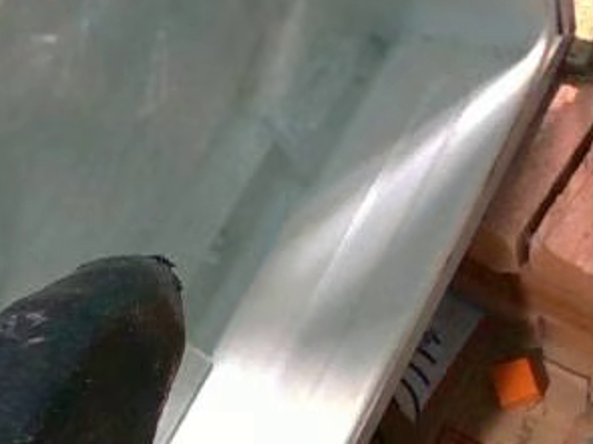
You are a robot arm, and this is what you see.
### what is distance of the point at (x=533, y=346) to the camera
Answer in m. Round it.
I'd say 0.61 m.

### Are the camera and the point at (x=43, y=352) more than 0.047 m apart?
Yep.

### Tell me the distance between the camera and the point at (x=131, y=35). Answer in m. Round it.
0.34 m, roughly.

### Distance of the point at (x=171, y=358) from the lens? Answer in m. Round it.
0.10 m from the camera.

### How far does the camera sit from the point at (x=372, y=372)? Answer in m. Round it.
About 0.41 m from the camera.

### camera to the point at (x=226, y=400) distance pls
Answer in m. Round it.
Roughly 0.42 m.

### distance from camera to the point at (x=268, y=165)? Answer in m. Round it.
Its depth is about 0.44 m.

